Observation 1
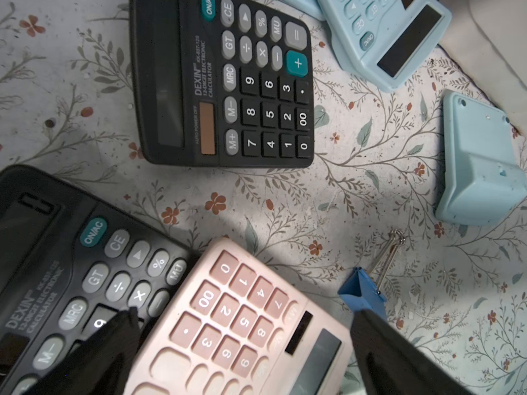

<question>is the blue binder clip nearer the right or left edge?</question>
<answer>right</answer>
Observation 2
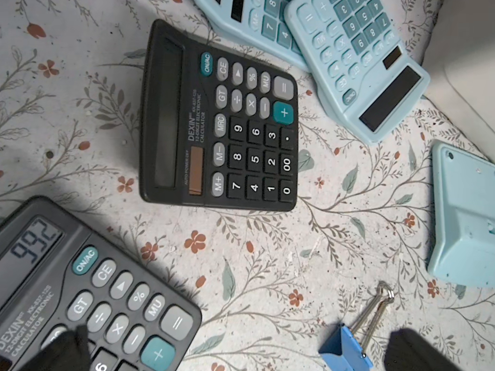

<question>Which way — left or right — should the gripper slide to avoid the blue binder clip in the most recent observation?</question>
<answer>left</answer>
